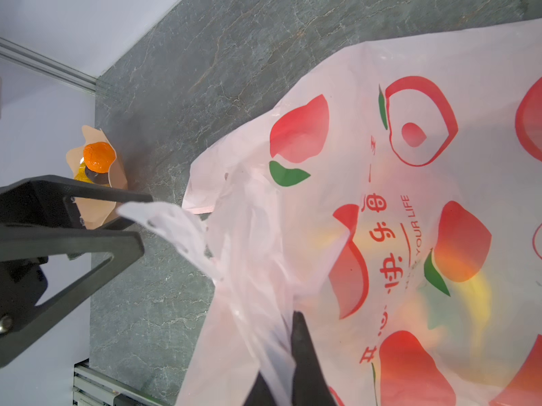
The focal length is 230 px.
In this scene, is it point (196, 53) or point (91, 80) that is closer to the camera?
point (196, 53)

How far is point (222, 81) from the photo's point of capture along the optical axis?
14.63 inches

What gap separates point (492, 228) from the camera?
0.178 metres

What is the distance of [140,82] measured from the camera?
0.520 metres

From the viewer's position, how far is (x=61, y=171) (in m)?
0.630

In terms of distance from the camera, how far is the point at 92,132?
0.513 metres

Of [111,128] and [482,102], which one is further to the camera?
[111,128]

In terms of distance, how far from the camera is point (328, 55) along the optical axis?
10.70 inches

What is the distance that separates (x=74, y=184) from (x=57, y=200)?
1.6 centimetres

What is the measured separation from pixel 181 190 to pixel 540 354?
45.0 cm

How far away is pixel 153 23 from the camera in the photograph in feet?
1.710

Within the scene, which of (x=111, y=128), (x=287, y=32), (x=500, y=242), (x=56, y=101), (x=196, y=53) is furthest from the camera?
(x=56, y=101)

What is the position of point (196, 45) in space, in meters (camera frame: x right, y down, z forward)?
(-0.133, -0.265, 0.416)

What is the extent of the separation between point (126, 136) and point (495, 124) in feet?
2.070

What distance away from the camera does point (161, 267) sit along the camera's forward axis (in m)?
0.428

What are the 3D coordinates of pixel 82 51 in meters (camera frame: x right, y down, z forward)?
(-0.480, -0.363, 0.609)

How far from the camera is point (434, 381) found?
0.175 m

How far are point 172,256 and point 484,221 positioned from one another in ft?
1.393

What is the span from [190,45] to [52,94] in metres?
0.466

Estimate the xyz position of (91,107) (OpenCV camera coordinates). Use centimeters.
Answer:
(-52.0, -26.2, 69.5)

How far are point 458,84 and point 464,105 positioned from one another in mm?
20

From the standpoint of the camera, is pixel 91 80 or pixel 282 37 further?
pixel 91 80

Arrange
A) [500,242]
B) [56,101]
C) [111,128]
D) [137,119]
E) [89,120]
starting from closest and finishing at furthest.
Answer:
[500,242], [137,119], [111,128], [56,101], [89,120]
